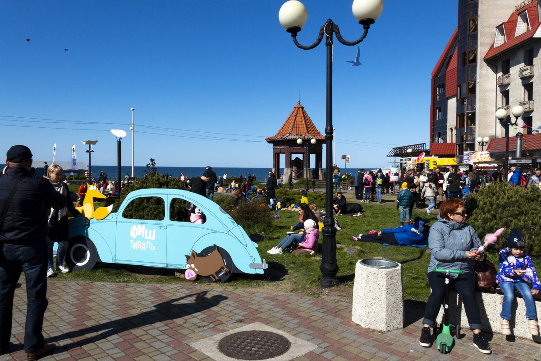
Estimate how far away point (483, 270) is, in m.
4.562
